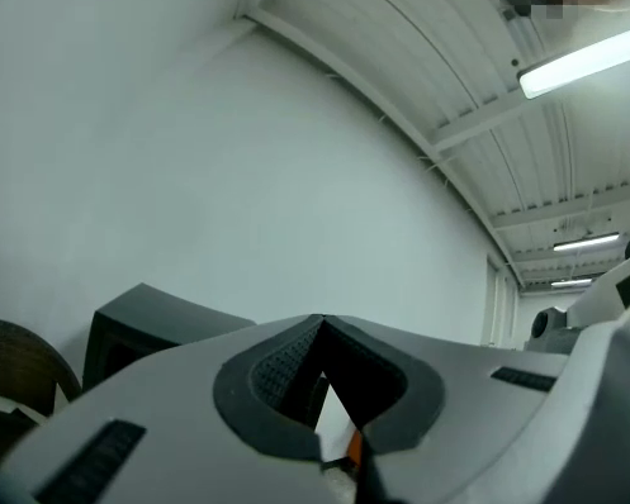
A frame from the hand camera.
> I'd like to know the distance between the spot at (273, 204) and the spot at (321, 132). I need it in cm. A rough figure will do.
60cm
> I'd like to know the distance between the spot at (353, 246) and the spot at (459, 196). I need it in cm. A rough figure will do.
181cm
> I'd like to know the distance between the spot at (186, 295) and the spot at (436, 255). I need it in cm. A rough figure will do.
186cm
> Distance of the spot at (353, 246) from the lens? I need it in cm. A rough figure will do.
114cm
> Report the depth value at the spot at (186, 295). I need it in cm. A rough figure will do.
72cm
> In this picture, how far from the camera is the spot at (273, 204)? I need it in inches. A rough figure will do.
36in
